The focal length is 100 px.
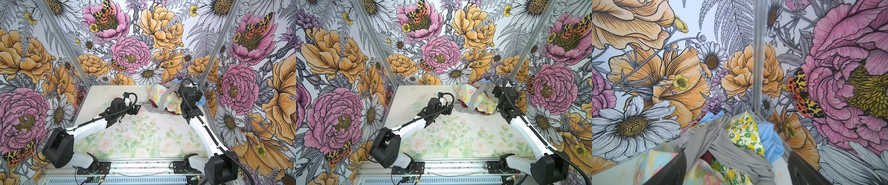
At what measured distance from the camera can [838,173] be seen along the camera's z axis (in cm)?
30.6

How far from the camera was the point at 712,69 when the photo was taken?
440 mm

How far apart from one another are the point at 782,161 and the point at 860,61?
35.3 centimetres

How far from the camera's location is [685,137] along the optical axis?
33.6 cm

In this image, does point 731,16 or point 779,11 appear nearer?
point 779,11

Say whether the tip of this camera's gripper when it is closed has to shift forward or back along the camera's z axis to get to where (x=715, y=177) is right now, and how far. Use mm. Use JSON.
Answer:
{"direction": "forward", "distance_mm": 167}

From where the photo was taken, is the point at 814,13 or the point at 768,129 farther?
the point at 768,129

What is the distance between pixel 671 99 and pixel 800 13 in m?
0.515

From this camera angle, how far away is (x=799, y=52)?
31.4 centimetres

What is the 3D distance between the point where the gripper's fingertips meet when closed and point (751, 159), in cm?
27.3

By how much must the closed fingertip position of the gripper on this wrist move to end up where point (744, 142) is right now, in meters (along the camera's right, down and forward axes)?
(0.024, 0.087, 0.250)

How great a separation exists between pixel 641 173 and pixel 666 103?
0.728 feet

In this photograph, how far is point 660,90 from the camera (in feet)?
1.294

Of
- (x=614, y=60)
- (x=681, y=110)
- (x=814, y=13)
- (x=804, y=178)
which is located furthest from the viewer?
(x=681, y=110)

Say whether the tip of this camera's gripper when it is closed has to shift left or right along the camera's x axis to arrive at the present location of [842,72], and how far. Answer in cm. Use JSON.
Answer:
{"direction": "right", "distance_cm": 24.1}

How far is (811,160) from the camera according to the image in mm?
385

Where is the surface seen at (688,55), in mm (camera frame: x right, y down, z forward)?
(-177, -147, 379)

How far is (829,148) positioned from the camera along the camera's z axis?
311 mm

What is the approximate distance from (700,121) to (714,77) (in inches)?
8.02

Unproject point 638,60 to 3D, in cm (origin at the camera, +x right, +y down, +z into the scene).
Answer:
(-31.3, -11.1, 32.9)

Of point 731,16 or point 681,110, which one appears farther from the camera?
point 681,110

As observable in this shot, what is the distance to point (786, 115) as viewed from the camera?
44.0 centimetres

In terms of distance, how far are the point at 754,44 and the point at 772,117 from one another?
344 millimetres

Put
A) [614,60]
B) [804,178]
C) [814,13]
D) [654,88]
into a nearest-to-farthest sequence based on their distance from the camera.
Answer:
[804,178], [814,13], [614,60], [654,88]

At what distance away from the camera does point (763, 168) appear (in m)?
0.325

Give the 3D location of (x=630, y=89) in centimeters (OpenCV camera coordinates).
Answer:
(-36.4, -3.0, 35.3)

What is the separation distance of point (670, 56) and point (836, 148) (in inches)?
22.94
